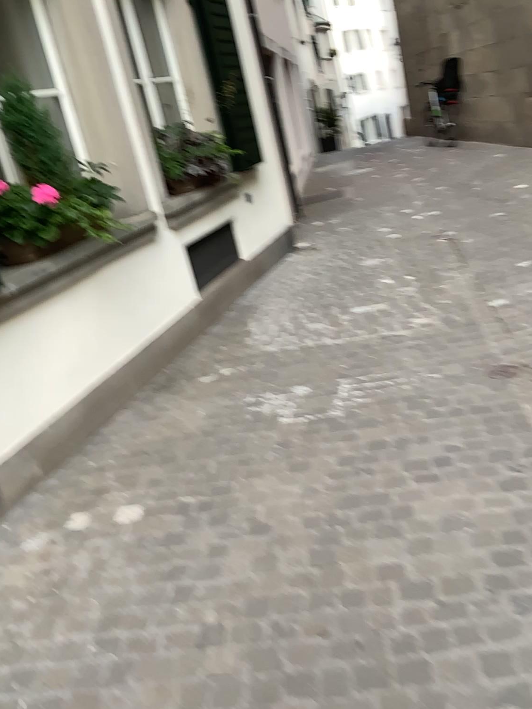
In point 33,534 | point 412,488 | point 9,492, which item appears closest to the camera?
point 412,488

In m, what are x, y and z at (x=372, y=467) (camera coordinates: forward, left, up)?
(2.93, -0.42, -0.44)

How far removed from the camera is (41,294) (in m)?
3.55

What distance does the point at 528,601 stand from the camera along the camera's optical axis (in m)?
2.05

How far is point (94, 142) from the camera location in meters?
4.50

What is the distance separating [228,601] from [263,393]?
5.55 feet

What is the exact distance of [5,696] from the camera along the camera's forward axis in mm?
2074

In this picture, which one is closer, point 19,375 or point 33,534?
point 33,534

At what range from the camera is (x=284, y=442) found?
3.28 meters

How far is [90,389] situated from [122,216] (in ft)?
3.97

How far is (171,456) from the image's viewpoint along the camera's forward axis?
3358 mm

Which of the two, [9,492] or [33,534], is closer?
[33,534]

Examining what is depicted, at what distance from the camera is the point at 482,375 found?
362 centimetres

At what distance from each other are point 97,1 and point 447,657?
3.90m

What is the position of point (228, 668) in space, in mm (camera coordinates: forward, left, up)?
(2009, 103, -853)

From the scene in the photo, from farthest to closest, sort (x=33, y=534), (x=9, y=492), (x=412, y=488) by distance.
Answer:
(x=9, y=492) > (x=33, y=534) > (x=412, y=488)

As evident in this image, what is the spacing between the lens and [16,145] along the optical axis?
3697 mm

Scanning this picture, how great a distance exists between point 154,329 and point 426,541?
8.46 ft

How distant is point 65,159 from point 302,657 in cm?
271

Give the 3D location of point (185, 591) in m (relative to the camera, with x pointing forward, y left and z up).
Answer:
(2.38, 0.26, -0.76)

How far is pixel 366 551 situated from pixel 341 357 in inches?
74.9

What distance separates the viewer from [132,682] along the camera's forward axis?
6.65 ft
